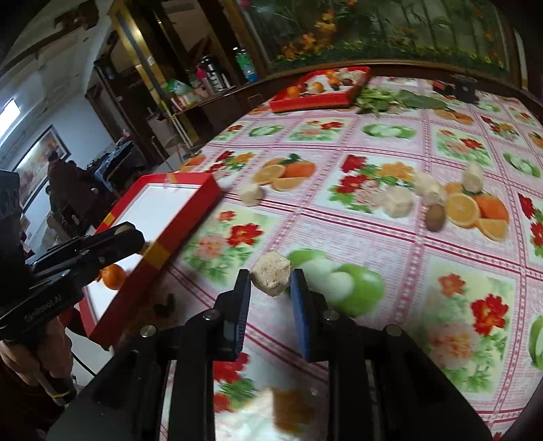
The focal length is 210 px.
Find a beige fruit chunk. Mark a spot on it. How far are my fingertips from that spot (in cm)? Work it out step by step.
Where the fingertips would meet: at (270, 281), depth ≈ 12.9 cm
Beige fruit chunk: at (270, 274), depth ≈ 12.5 cm
Forward = object depth - fingertip depth = 12.5 - 12.9 = -0.4 cm
Right of the fingertips ≈ 0.0 cm
Down from the fingertips ≈ -0.6 cm
Straight-line distance = sqrt(forward^2 + right^2 + down^2) = sqrt((-0.4)^2 + 0.0^2 + (-0.6)^2) = 0.7 cm
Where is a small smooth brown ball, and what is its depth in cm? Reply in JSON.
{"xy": [434, 218], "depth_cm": 12.7}
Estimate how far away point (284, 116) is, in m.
0.413
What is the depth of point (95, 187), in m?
2.410
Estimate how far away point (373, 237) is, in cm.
15.6
